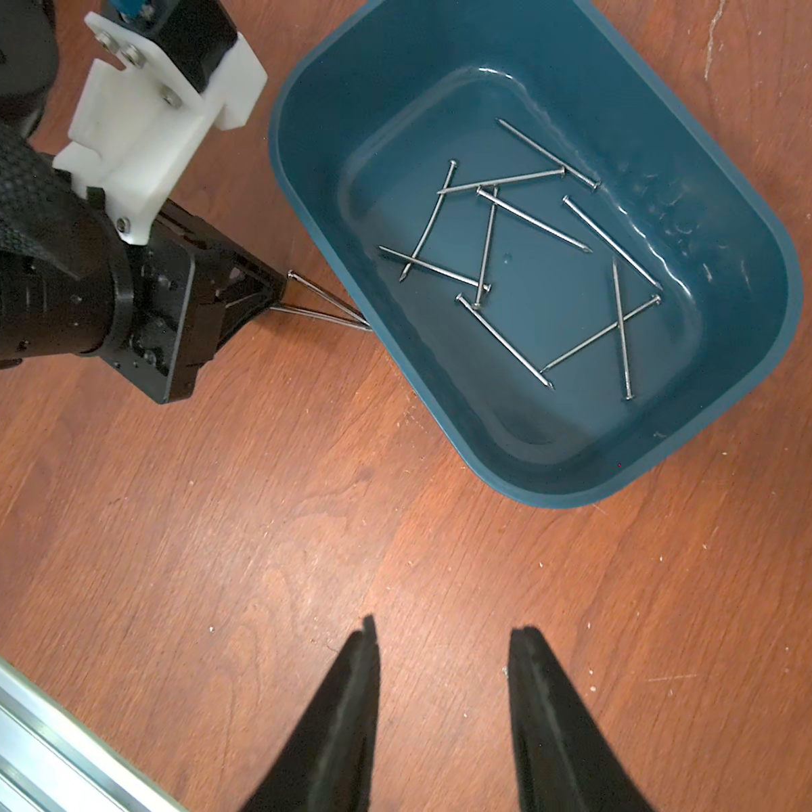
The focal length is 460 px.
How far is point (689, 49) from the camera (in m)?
0.270
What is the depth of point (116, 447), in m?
0.286
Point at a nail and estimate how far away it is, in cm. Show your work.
Position in the image: (480, 193)
Edges: (476, 190), (591, 252)
Span in pixels = sqrt((591 - 476)^2 + (252 - 190)^2) = 131 px
Actual span: about 7.5 cm
Depth = focal length * actual span / span in pixels = 460 * 7.5 / 131 = 26.3 cm
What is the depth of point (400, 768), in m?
0.252
